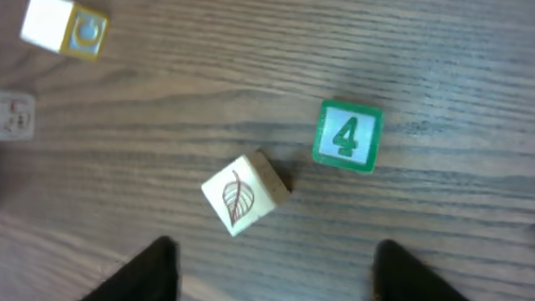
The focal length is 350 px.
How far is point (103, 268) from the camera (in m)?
0.227
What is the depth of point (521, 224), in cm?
16.8
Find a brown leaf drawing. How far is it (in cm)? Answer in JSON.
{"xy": [237, 193], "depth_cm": 17.1}
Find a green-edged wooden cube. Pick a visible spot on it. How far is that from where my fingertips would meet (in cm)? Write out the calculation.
Where the fingertips would meet: at (284, 256), depth ≈ 9.5 cm
Green-edged wooden cube: at (350, 121), depth ≈ 15.8 cm
Forward = object depth - fingertip depth = 15.8 - 9.5 = 6.3 cm
Right of the fingertips ≈ 3.0 cm
Down from the fingertips ≈ -3.8 cm
Total distance = √(forward² + right² + down²) = √(6.3² + 3.0² + (-3.8)²) = 7.9 cm
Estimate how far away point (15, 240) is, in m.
0.245
